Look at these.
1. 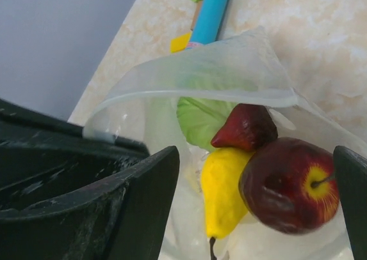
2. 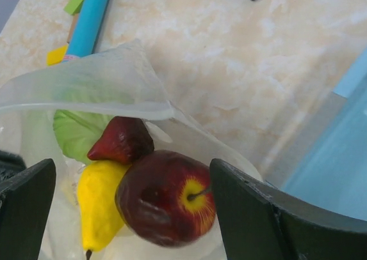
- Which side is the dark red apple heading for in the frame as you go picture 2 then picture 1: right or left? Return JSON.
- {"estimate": "right"}
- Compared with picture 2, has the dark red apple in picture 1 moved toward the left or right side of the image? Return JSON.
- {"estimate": "right"}
